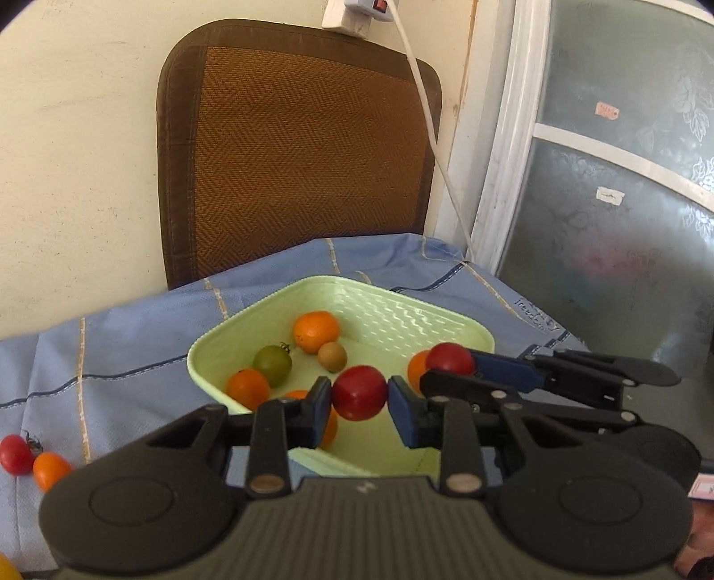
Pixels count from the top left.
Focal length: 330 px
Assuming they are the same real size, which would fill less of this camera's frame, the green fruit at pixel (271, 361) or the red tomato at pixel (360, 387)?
the green fruit
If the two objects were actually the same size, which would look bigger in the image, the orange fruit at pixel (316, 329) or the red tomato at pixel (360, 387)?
the red tomato
